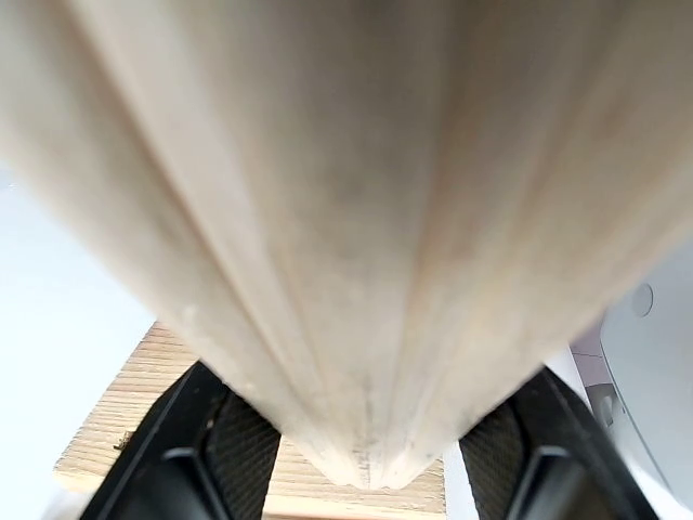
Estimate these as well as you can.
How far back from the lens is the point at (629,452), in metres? about 0.230 m
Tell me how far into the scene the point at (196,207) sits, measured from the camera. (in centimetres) about 5.4 cm
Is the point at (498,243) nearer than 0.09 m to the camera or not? yes
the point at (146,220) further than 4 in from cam no
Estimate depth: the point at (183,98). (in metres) about 0.047 m
